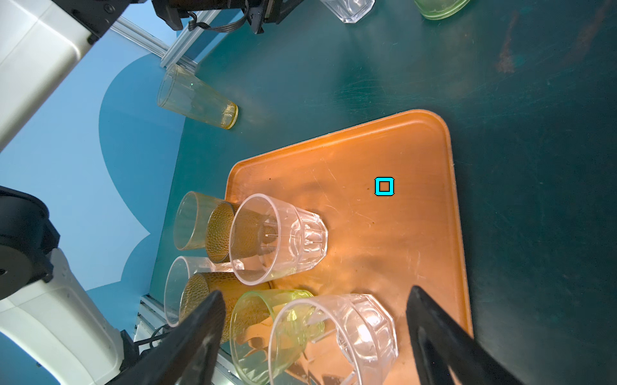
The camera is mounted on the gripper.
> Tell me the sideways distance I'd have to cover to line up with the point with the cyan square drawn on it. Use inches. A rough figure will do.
It's 3 inches to the right.
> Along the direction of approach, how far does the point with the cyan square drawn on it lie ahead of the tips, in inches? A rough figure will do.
6 inches.
